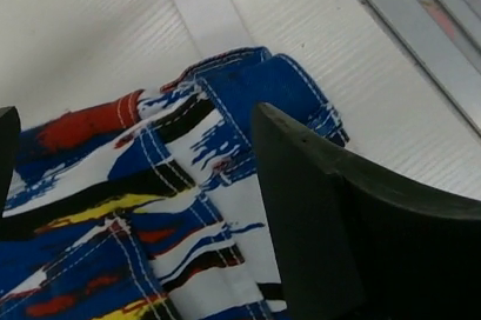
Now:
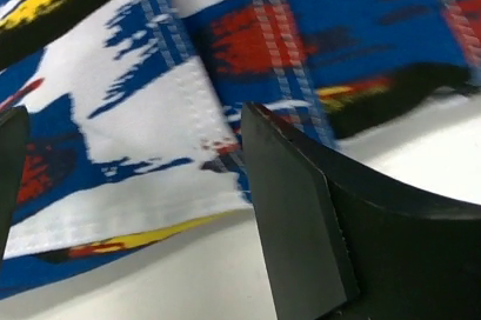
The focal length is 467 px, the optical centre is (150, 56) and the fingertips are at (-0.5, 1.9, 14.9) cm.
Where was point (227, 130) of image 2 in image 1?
out of view
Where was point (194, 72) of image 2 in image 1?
out of view
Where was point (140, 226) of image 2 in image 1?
out of view
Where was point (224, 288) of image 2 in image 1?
out of view
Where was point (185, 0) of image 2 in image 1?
[192, 311]
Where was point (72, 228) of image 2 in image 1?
out of view
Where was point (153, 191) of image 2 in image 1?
out of view
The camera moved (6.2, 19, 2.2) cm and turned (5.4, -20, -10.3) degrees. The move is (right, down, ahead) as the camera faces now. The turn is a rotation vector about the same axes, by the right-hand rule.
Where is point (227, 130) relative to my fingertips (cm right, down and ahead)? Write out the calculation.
Match in image 1: out of view, so can't triangulate
Depth by eye ≈ 17.3 cm
Right of the camera = (x - centre x) × depth / focal length = (227 - 150) × 17.3 / 467 = 2.9 cm
Down from the camera = (y - centre y) × depth / focal length = (130 - 56) × 17.3 / 467 = 2.7 cm
Offset = (right, down, depth) - fingertips = (2.9, 2.7, 17.3) - (-0.5, 1.9, 14.9) = (3.4, 0.8, 2.4) cm
Between the fingers? no
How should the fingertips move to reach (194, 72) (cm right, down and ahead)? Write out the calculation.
Match in image 1: out of view, so can't triangulate
Depth by eye ≈ 17.2 cm
Right of the camera = (x - centre x) × depth / focal length = (194 - 150) × 17.2 / 467 = 1.6 cm
Down from the camera = (y - centre y) × depth / focal length = (72 - 56) × 17.2 / 467 = 0.6 cm
Offset = (right, down, depth) - fingertips = (1.6, 0.6, 17.2) - (-0.5, 1.9, 14.9) = (2.1, -1.3, 2.3) cm
Between the fingers? no
